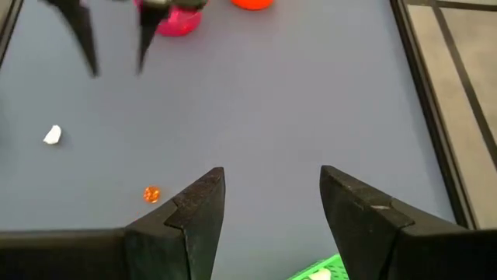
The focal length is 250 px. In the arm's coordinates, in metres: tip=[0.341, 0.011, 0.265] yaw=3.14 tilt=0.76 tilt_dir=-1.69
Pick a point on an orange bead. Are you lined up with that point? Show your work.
Orange bead: pixel (152, 190)
Where the gripper would land, going straight down: (231, 225)
Gap right in the image ≈ -0.113 m
Gap up in the image ≈ 0.045 m
Image right, in the arm's axes = (cos(yaw), sin(yaw)) = (cos(3.14), sin(3.14)) = (-1.000, 0.002)
Image up, in the arm's axes = (-sin(yaw), cos(yaw)) = (-0.002, -1.000)
Move = gap right · image right + gap up · image up = -0.113 · (-1.000, 0.002) + 0.045 · (-0.002, -1.000) = (0.113, -0.045) m
New position = tip + move = (0.341, 0.011) + (0.113, -0.045) = (0.454, -0.034) m
Length of the move = √(0.113² + (-0.045)²) = 0.122 m
Lined up (within 0.02 m)? 0.122 ≥ 0.02, so no
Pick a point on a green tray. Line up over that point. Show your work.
Green tray: pixel (331, 264)
Where the gripper would land, going straight down: (231, 225)
Gap right in the image ≈ 0.126 m
Gap up in the image ≈ -0.048 m
Image right, in the arm's axes = (cos(yaw), sin(yaw)) = (cos(3.14), sin(3.14)) = (-1.000, 0.002)
Image up, in the arm's axes = (-sin(yaw), cos(yaw)) = (-0.002, -1.000)
Move = gap right · image right + gap up · image up = 0.126 · (-1.000, 0.002) + (-0.048) · (-0.002, -1.000) = (-0.126, 0.048) m
New position = tip + move = (0.341, 0.011) + (-0.126, 0.048) = (0.215, 0.059) m
Length of the move = √((-0.126)² + 0.048²) = 0.135 m
Already lined up (within 0.02 m)? 0.135 ≥ 0.02, so no
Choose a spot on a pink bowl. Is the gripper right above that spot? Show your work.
Pink bowl: pixel (182, 22)
Where the gripper would land, going straight down: (231, 225)
Gap right in the image ≈ -0.093 m
Gap up in the image ≈ 0.317 m
Image right, in the arm's axes = (cos(yaw), sin(yaw)) = (cos(3.14), sin(3.14)) = (-1.000, 0.002)
Image up, in the arm's axes = (-sin(yaw), cos(yaw)) = (-0.002, -1.000)
Move = gap right · image right + gap up · image up = -0.093 · (-1.000, 0.002) + 0.317 · (-0.002, -1.000) = (0.092, -0.317) m
New position = tip + move = (0.341, 0.011) + (0.092, -0.317) = (0.433, -0.306) m
Length of the move = √(0.092² + (-0.317)²) = 0.330 m
Lined up (within 0.02 m)? 0.330 ≥ 0.02, so no
